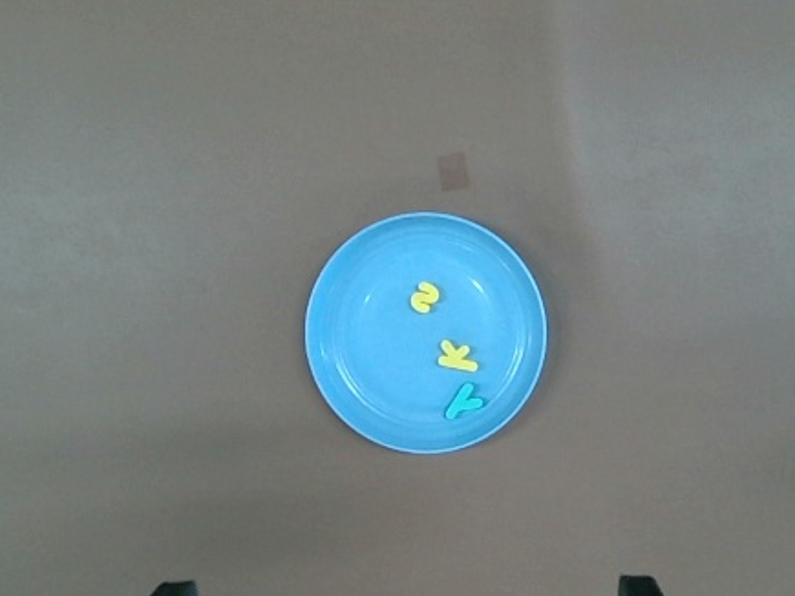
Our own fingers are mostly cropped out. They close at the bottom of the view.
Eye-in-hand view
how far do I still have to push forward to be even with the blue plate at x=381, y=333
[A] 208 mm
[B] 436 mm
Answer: [B] 436 mm
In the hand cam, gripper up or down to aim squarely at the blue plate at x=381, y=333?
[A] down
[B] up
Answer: [B] up
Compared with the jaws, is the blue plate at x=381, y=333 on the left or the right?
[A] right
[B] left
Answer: [B] left
